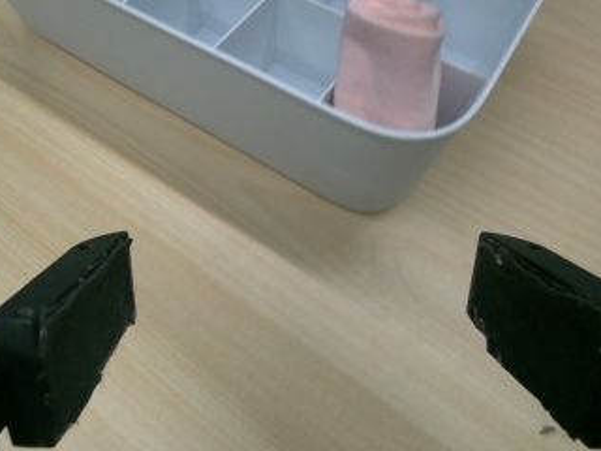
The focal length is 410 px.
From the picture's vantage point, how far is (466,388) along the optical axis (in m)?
0.198

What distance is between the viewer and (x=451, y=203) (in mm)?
239

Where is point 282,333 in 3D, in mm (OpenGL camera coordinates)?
(-9, -53, -200)

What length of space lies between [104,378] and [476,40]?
29.3 centimetres

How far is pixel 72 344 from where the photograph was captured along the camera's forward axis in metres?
0.065

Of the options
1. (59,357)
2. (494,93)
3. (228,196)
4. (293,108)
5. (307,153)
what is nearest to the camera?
(59,357)

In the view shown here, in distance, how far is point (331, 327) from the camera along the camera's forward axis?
8.01 inches

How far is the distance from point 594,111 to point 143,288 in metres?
0.300

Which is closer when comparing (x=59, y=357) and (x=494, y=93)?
(x=59, y=357)

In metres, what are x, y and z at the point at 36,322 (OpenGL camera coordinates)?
(-0.039, -0.014, -0.057)

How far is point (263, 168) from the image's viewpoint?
239 mm

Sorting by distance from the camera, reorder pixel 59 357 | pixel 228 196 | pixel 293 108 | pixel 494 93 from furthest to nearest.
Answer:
1. pixel 494 93
2. pixel 228 196
3. pixel 293 108
4. pixel 59 357

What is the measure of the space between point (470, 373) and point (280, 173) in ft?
0.462

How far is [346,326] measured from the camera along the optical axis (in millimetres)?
204

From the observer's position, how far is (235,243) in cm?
21.8

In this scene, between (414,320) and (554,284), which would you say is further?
(414,320)

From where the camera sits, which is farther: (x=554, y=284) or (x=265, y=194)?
(x=265, y=194)

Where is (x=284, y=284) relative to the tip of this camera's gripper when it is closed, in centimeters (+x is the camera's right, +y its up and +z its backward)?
(-0.8, -2.4, -9.8)

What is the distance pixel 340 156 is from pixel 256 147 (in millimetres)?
56

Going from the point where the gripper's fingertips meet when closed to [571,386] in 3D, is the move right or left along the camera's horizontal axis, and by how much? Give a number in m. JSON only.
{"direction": "right", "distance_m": 0.045}

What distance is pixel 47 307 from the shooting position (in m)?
0.060

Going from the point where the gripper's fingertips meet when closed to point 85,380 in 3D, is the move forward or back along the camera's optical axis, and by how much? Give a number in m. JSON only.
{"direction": "back", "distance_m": 0.044}

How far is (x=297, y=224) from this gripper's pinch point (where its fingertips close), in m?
0.113

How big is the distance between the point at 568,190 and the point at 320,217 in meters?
0.148

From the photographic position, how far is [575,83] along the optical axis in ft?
0.952

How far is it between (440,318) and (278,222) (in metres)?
0.096

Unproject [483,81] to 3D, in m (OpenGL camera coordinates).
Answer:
(0.084, 0.067, -0.197)
